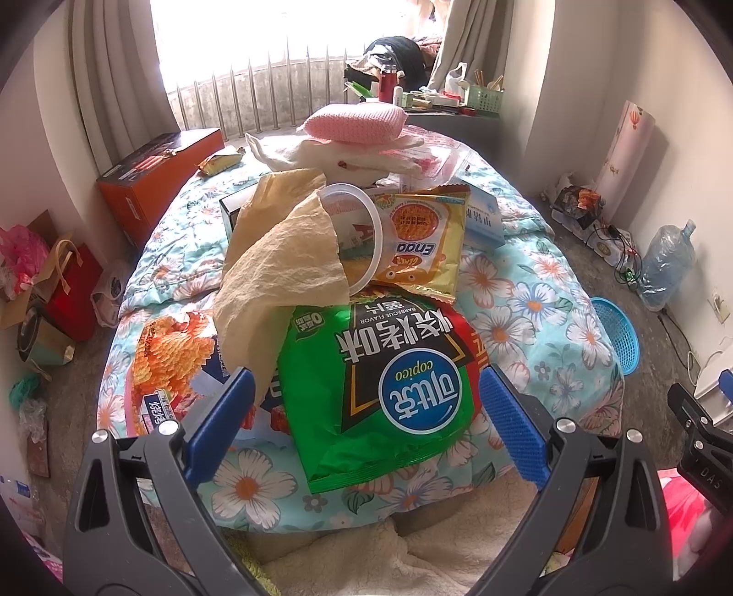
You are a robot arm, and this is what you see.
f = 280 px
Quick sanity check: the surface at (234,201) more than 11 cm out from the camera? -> Yes.
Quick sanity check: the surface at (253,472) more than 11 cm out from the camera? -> Yes.
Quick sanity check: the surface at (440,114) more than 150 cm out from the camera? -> No.
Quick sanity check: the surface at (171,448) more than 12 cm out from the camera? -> No.
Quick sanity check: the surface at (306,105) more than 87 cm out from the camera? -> Yes.
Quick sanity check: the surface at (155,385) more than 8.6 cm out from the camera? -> Yes.
